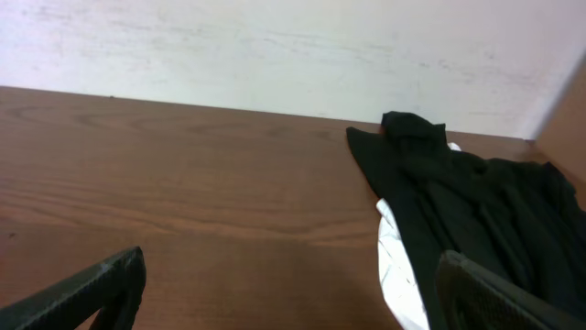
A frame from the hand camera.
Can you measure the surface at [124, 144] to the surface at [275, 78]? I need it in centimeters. 28.5 cm
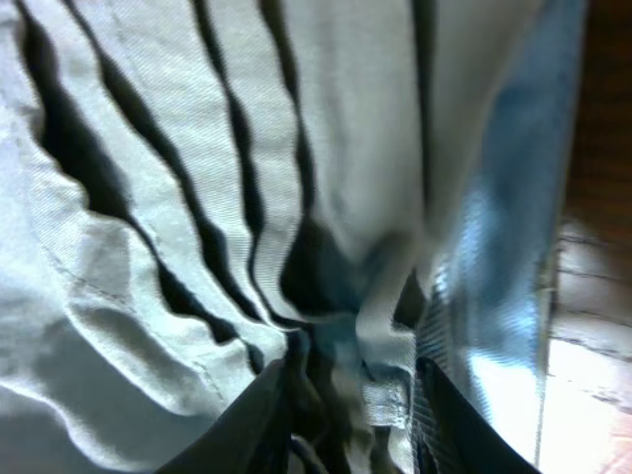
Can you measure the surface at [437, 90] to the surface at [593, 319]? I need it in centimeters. 5.3 cm
